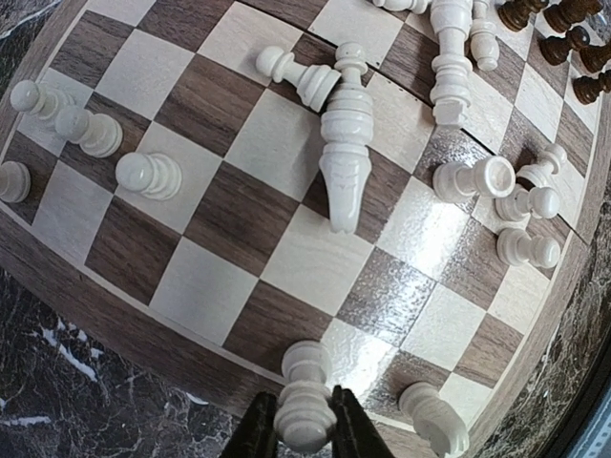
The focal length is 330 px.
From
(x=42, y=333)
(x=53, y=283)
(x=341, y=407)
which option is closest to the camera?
(x=341, y=407)

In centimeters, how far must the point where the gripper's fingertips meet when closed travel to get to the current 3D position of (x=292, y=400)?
1.6

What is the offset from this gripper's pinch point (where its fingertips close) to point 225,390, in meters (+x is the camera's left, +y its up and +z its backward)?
(0.030, -0.007, -0.021)

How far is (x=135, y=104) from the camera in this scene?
4.09 inches

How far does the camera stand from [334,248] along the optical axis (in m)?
0.114

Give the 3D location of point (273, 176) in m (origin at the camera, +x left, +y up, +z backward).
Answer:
(0.008, 0.018, -0.110)

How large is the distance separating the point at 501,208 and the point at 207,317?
0.122m

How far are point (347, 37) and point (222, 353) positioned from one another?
12.7 centimetres

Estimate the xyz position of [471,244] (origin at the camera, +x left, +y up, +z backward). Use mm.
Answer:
(-69, -6, -119)

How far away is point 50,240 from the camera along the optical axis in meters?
0.104

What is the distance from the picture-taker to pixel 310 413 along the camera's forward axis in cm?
7.4

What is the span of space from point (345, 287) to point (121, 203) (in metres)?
0.086

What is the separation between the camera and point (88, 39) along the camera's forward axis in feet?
0.327

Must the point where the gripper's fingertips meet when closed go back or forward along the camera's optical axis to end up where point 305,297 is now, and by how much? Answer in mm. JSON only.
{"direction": "forward", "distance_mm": 21}

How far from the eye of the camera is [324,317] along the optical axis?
0.115 metres

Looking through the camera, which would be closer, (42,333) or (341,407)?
(341,407)

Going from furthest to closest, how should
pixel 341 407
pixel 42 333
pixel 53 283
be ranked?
1. pixel 42 333
2. pixel 53 283
3. pixel 341 407

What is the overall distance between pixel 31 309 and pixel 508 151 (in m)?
0.239

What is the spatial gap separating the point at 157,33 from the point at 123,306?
10.5cm

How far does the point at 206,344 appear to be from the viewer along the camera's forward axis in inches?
4.39

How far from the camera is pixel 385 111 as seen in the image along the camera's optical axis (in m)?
0.112

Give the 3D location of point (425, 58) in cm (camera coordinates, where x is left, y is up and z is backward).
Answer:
(-5.1, 6.9, -11.3)

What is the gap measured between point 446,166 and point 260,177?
67mm

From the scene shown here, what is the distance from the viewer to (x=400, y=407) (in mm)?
117

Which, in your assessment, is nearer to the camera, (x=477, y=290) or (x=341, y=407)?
(x=341, y=407)

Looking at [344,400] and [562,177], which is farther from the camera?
[562,177]

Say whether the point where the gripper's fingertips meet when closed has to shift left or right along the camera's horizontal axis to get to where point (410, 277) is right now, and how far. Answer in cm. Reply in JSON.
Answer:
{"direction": "right", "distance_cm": 4.0}
